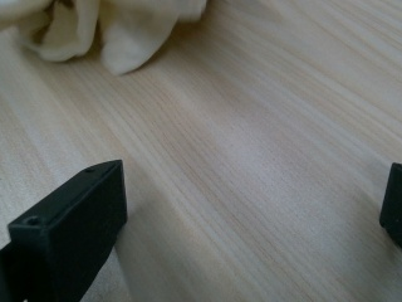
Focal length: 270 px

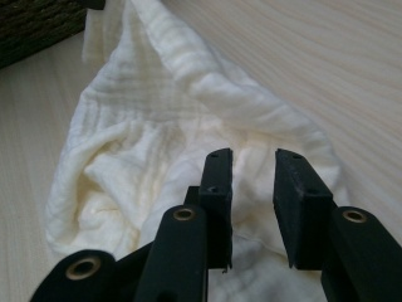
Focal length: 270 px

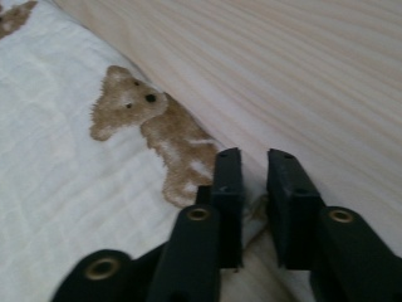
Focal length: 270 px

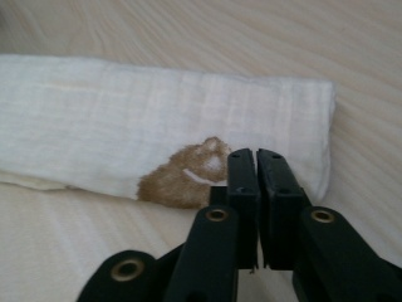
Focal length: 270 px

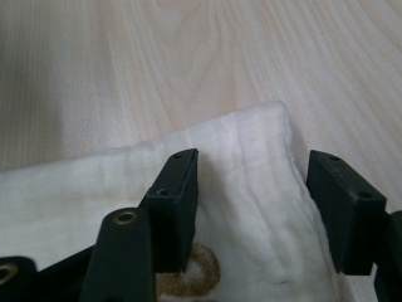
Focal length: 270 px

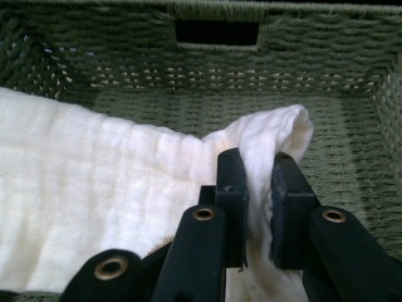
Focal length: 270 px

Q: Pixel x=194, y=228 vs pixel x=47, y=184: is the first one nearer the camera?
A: yep
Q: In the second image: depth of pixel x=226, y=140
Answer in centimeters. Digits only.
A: 16.7
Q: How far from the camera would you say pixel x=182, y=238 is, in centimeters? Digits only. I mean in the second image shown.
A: 6.1
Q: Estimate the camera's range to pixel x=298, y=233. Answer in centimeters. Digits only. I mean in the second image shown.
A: 6.9
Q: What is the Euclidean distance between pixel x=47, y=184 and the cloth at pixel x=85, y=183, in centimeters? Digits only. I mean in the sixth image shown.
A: 1.2
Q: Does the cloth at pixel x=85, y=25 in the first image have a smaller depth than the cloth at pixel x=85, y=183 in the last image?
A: nope
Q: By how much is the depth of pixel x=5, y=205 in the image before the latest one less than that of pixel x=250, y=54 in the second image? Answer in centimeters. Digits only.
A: 13.7
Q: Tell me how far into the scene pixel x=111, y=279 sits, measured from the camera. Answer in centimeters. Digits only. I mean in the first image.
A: 9.2
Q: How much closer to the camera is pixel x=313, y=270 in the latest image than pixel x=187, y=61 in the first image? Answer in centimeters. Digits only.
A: 6.8
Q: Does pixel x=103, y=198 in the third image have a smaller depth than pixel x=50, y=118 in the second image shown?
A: yep
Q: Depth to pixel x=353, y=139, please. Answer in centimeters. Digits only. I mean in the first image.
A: 10.8
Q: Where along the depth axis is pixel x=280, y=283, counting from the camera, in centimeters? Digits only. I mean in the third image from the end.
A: 10.2
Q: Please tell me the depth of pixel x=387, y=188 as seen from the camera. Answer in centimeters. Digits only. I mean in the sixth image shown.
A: 25.6
